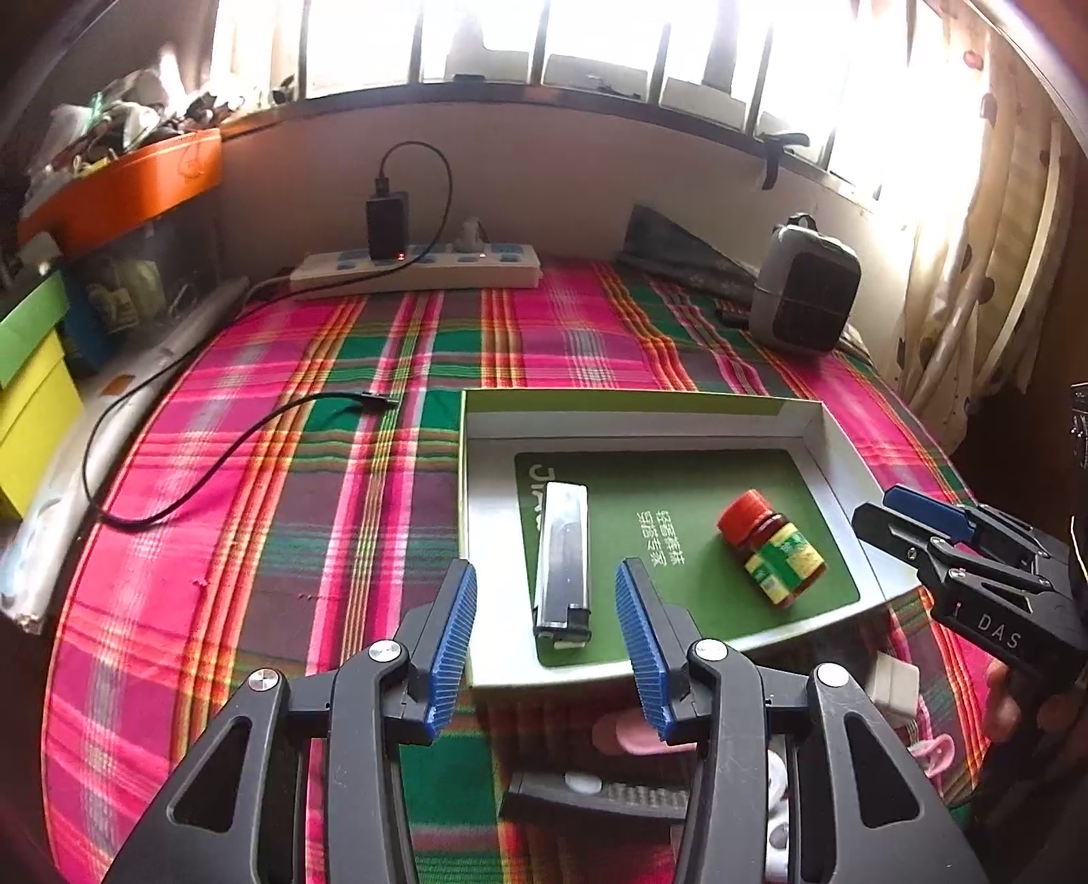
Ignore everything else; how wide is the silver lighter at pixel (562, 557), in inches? 0.8 in
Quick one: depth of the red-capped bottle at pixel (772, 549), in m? 0.172 m
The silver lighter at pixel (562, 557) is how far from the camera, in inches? 6.9 in
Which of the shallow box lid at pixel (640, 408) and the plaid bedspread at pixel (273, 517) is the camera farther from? the shallow box lid
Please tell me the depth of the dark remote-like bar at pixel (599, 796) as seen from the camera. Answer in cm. 9.9 cm
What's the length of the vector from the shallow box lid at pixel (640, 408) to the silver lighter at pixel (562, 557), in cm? 10.2 cm
